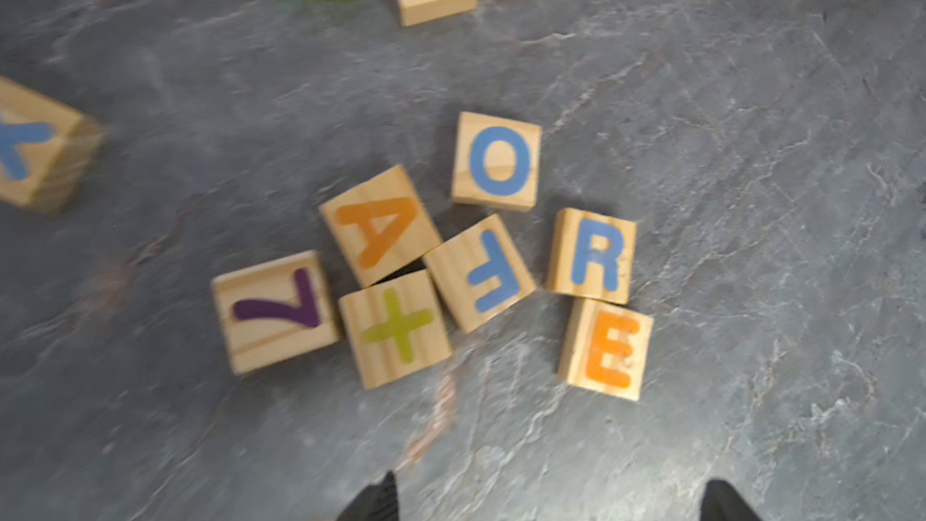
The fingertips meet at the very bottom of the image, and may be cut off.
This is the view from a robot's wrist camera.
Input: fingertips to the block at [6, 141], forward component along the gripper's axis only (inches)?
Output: Roughly 3.0 in
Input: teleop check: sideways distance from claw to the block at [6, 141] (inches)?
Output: 6.0 in left
